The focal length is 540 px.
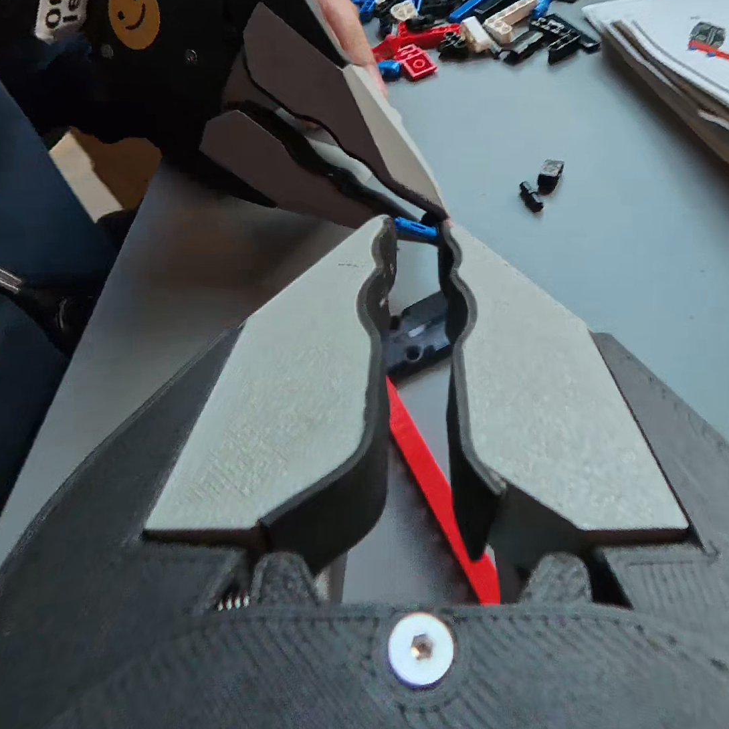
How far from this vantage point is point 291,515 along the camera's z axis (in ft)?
0.230

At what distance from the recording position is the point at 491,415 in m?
0.080

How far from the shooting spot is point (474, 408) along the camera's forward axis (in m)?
0.081

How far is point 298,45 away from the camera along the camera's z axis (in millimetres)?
179

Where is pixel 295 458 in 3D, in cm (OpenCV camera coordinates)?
(-0.9, 1.2, 7.7)

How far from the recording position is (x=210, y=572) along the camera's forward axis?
66 mm

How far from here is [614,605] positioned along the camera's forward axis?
0.062m

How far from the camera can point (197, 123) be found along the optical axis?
211 mm

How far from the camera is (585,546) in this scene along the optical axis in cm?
6.5

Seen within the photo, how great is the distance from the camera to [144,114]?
218 mm

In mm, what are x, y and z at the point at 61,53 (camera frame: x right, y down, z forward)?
(-185, -194, 325)

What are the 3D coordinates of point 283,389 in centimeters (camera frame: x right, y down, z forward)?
(-1.2, 0.3, 8.6)
